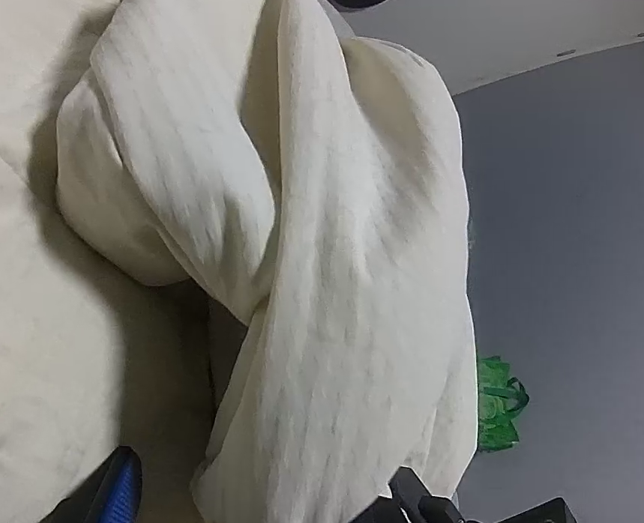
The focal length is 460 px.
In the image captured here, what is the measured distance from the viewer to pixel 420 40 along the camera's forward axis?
2031 millimetres

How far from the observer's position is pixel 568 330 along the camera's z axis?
1.484 m

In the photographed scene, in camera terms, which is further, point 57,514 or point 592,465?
point 592,465

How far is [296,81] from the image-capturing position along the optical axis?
11.1 centimetres

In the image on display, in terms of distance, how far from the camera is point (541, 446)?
4.368ft

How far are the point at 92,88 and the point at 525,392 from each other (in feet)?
5.340

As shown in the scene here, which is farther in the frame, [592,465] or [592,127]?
[592,127]

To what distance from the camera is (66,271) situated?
0.123m

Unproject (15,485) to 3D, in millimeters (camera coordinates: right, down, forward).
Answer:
(-75, 54, 85)

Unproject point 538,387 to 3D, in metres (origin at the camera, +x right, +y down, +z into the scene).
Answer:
(0.772, 0.391, 1.444)

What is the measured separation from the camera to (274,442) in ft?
0.292

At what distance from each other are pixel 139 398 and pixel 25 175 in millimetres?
80

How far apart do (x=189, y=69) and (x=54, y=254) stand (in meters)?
0.067

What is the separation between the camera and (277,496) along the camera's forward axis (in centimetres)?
8.6

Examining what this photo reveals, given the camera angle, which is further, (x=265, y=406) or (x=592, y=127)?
(x=592, y=127)

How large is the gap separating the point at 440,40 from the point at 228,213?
2.296 meters

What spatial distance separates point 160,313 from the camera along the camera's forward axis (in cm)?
15.1

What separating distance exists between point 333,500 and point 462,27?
2333 mm

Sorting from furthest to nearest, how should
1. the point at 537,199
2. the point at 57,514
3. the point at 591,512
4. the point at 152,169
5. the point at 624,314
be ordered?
the point at 537,199 > the point at 624,314 > the point at 591,512 > the point at 152,169 > the point at 57,514

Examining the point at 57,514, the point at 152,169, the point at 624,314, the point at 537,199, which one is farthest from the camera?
the point at 537,199

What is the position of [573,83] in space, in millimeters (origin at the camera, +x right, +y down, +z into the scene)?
(1295, -939, 1960)

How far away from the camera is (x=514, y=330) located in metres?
1.596

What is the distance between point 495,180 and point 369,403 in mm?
2047
